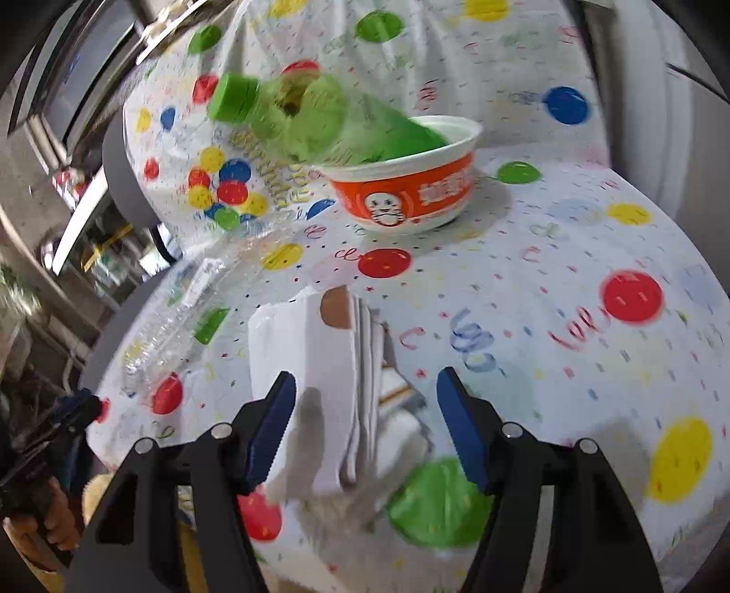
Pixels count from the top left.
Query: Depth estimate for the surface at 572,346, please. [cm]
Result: 11.6
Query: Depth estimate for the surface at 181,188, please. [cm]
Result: 34.0
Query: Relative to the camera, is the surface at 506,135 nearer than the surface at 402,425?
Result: no
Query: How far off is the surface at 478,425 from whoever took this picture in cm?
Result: 7.7
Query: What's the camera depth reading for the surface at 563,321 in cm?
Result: 12.7
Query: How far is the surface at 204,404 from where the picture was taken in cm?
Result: 16.5
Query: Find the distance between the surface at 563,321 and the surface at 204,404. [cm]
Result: 23.1
